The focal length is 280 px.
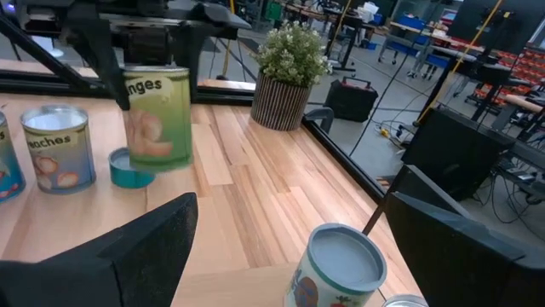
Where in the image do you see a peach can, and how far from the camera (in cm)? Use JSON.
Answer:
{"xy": [56, 158], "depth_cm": 34.6}

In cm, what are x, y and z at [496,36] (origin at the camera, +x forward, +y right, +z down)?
(214.1, 177.4, -93.7)

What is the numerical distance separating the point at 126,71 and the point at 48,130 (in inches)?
6.61

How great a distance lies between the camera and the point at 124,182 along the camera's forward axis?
398 millimetres

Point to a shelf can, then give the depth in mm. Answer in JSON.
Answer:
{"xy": [341, 264], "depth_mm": 221}

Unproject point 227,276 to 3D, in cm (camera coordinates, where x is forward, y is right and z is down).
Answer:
(27.7, -4.3, 12.1)

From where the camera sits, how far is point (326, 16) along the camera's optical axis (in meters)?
4.423

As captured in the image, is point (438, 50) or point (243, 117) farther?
point (438, 50)

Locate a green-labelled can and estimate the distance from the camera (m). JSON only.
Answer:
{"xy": [157, 119], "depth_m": 0.259}

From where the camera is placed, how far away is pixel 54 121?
339 millimetres

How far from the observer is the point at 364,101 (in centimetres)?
304.0

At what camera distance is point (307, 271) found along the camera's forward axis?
0.730 ft

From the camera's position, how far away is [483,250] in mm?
64

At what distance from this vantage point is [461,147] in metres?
2.085

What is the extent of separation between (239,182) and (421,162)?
2351mm

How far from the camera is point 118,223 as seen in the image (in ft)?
1.140

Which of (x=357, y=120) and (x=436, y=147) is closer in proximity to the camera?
(x=436, y=147)

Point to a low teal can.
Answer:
(127, 167)

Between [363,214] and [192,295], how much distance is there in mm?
326

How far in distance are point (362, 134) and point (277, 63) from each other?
248.0 cm

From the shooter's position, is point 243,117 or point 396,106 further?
point 396,106
